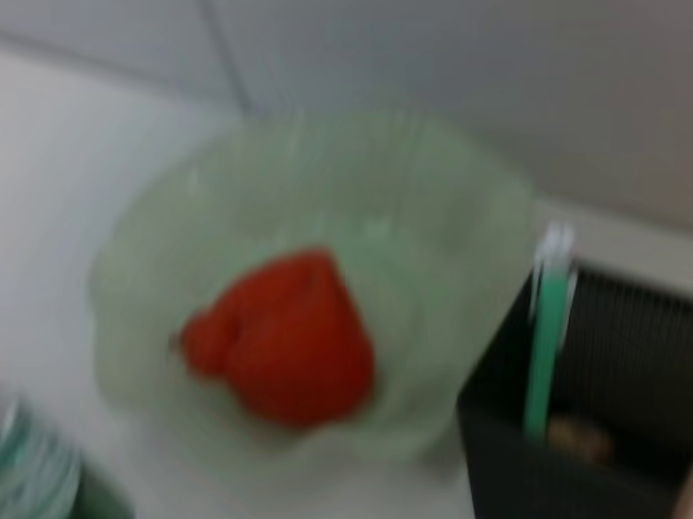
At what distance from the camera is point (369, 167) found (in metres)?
0.447

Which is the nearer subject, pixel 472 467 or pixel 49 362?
pixel 472 467

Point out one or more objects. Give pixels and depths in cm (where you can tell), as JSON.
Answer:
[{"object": "beige eraser", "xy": [580, 439], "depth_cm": 35.3}, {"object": "green-and-white stick", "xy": [545, 333], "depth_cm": 29.3}, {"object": "black mesh pen holder", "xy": [623, 483]}, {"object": "orange", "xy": [283, 340], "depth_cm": 35.0}, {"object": "pale-green fruit plate", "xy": [318, 182], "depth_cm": 45.4}]

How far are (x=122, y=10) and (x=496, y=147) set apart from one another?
26.6 cm

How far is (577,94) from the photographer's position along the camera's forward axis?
15.17 inches

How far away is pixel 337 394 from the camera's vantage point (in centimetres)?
35.4

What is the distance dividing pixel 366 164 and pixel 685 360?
204 millimetres

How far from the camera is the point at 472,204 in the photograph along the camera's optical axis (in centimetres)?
41.4

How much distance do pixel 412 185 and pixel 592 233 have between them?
97 millimetres

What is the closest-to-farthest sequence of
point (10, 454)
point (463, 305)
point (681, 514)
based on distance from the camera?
point (10, 454) → point (681, 514) → point (463, 305)

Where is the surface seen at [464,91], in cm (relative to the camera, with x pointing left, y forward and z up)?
(-6.0, 42.4, 8.5)

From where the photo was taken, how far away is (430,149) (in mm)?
432

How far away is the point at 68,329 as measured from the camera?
1.508ft

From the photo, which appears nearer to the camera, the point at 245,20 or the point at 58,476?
the point at 58,476

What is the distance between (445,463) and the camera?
0.369 metres

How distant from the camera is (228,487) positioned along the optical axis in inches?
14.97

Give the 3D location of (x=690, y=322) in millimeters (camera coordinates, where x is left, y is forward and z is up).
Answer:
(-118, 287, -22)

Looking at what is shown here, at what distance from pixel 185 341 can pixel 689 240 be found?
251 millimetres
